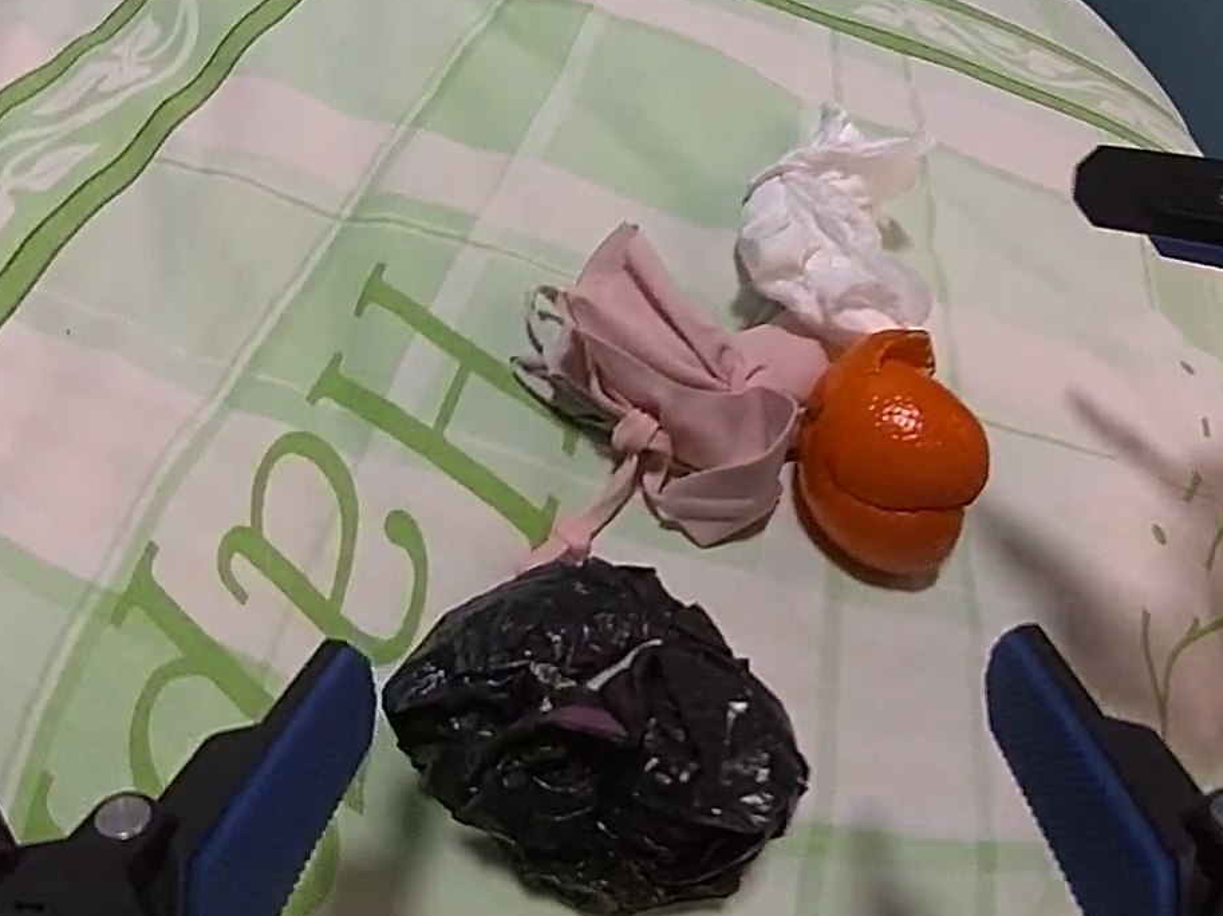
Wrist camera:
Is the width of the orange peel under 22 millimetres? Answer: No.
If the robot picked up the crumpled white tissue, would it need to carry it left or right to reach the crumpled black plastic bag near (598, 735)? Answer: left
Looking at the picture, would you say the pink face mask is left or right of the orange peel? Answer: left
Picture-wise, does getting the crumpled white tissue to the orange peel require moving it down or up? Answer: down
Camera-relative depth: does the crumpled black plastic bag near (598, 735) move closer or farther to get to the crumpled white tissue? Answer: farther
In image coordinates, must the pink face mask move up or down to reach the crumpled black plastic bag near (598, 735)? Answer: down
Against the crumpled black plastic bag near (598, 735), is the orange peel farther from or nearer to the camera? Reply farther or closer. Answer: farther
